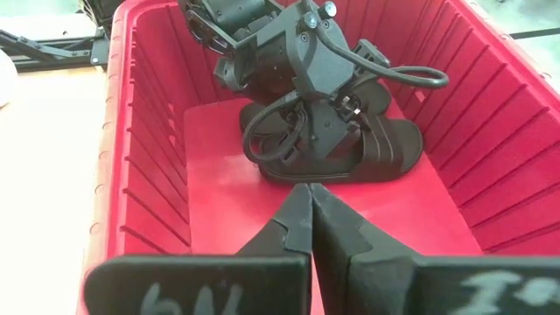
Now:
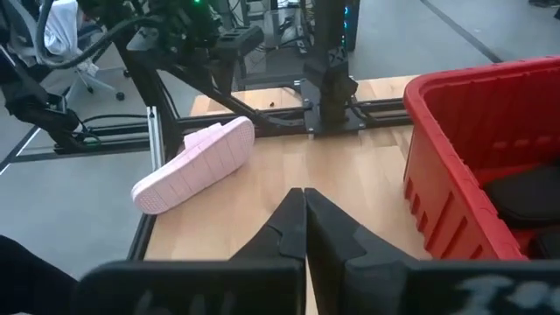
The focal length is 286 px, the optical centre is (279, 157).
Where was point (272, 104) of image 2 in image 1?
[64, 33]
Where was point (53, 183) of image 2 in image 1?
out of view
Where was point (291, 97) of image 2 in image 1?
[89, 26]
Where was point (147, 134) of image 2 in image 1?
out of view
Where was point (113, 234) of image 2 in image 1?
out of view
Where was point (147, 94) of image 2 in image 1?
out of view
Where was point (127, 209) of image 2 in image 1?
out of view
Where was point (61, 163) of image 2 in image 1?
out of view
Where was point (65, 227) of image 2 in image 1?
out of view
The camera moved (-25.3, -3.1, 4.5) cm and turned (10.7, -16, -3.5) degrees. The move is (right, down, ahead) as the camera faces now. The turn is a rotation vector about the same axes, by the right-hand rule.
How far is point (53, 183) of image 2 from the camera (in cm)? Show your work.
Match in image 1: out of view, so can't triangulate
Depth by eye ≈ 179.4 cm
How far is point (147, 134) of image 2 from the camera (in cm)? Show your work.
Match in image 1: out of view, so can't triangulate
Depth by eye ≈ 66.8 cm
